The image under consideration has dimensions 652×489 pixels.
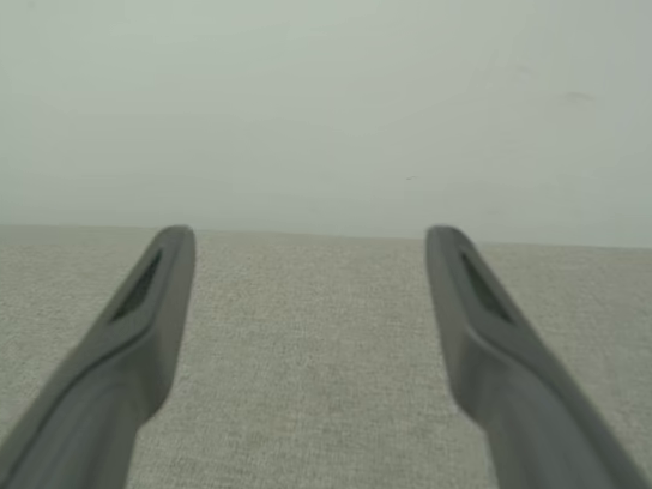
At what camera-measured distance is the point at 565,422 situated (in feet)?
0.230

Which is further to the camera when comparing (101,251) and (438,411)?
(101,251)

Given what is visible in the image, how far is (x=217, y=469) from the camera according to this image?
26.5 centimetres

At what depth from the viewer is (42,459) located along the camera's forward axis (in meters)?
0.066

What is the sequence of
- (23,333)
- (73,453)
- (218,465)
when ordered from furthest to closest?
(23,333)
(218,465)
(73,453)

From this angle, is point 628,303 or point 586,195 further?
point 586,195

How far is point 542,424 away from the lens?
71mm

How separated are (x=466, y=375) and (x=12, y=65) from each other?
72.8cm

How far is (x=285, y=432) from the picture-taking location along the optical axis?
0.282 meters

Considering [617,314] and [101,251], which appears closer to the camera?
[617,314]

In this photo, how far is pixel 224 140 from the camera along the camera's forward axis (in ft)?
2.168

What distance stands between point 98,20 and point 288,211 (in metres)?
0.299

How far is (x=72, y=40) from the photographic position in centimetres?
63.2

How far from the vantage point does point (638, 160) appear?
1.970ft

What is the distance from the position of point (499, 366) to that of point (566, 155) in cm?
58.8

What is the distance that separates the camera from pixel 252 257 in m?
0.449

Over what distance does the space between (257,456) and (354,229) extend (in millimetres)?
439

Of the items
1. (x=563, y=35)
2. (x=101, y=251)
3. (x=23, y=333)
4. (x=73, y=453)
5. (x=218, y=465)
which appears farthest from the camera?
(x=563, y=35)

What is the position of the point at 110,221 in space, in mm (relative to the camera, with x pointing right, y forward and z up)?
(-276, 736, 30)

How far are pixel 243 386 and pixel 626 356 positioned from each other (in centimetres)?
20.8

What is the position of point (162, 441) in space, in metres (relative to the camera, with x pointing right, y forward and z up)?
(-0.078, 0.279, -0.093)

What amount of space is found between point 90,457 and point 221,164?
0.625 m

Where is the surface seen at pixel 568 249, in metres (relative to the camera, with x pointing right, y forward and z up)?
(0.187, 0.460, -0.004)
